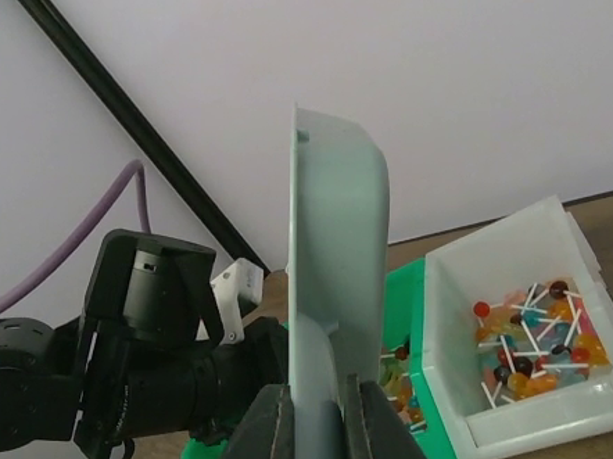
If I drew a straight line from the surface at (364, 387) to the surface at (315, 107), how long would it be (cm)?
64.0

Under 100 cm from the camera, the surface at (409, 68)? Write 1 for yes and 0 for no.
1

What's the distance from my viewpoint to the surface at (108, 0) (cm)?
77.3

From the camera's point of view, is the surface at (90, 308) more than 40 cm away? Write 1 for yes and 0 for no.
0

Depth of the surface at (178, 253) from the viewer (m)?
0.322

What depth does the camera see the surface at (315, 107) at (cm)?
70.1

